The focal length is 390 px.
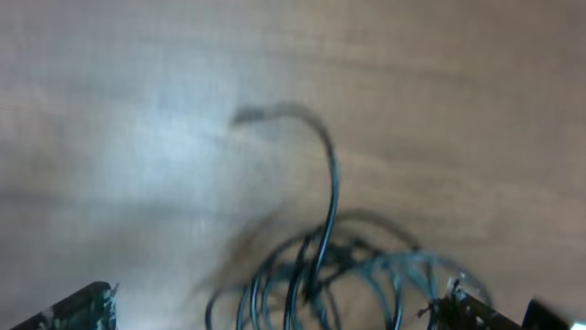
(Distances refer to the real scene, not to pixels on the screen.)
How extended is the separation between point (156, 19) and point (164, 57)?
3.0 centimetres

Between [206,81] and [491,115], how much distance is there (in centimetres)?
35.9

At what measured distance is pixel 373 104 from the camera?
411 millimetres

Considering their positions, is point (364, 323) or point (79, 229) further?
point (364, 323)

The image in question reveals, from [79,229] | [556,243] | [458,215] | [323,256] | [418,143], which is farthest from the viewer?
[556,243]

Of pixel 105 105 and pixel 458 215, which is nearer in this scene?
pixel 105 105

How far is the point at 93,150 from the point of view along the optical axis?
0.957 feet

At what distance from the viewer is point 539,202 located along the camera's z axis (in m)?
0.538

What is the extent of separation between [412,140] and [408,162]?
0.024 m

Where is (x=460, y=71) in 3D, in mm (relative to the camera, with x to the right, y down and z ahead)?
(198, -110, 469)

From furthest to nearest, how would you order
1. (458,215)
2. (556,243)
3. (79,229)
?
(556,243)
(458,215)
(79,229)

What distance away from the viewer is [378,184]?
0.414m

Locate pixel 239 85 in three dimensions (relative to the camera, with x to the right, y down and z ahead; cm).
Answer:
(-4.7, -7.0, 34.4)

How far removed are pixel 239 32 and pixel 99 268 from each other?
0.742 feet

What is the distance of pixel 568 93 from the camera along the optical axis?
0.570 metres

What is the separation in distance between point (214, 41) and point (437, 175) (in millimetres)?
286

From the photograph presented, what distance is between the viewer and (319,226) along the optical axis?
1.251ft

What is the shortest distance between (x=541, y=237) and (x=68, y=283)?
56.8cm

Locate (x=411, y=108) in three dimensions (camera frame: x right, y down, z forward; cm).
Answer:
(12.9, -6.2, 43.3)

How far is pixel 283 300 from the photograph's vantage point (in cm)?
36.4

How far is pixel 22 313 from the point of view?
271 mm

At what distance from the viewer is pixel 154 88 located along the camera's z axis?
312 millimetres

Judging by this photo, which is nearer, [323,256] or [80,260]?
[80,260]
